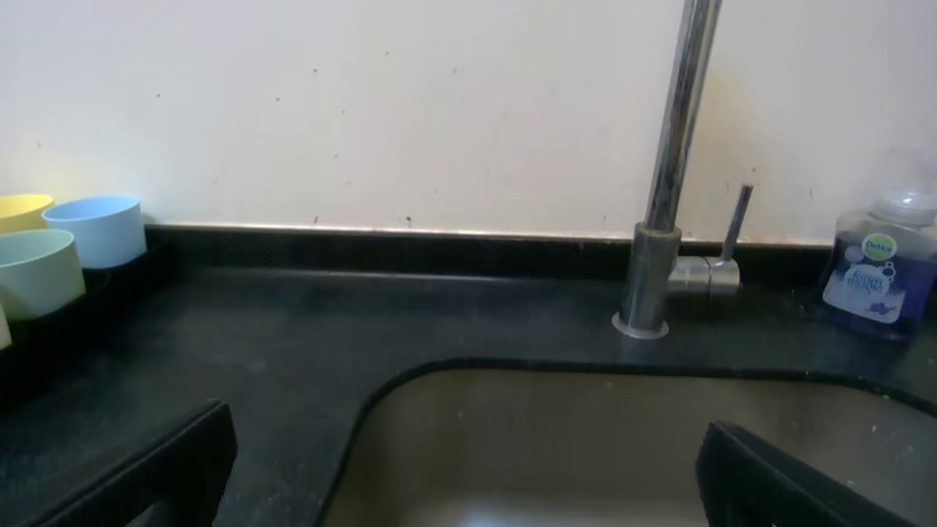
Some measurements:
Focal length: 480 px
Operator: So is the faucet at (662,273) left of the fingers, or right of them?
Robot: Right.
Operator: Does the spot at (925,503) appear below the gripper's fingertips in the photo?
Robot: Yes.
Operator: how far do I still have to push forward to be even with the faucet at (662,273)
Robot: 0.277 m.
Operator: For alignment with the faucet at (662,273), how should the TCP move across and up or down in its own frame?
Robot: Right: 0.155 m, down: 0.113 m.
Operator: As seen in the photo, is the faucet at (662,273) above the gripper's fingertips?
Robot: Yes.
